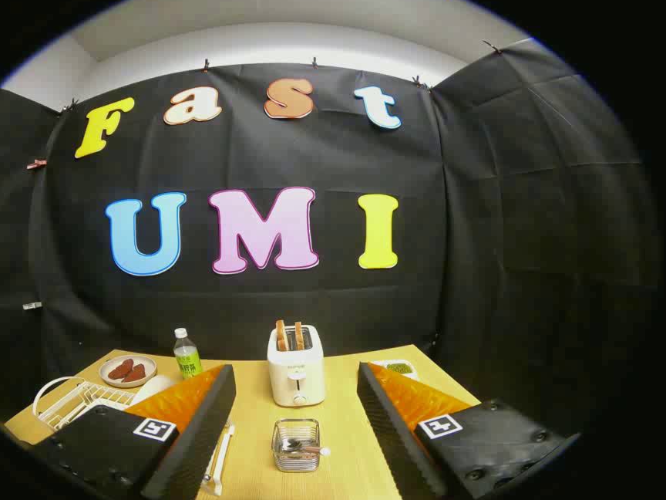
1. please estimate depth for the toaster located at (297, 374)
around 447 millimetres
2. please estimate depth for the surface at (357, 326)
around 863 millimetres
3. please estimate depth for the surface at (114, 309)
around 637 millimetres
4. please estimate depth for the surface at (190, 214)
around 712 millimetres
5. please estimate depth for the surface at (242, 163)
around 753 millimetres
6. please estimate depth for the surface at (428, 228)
around 938 millimetres
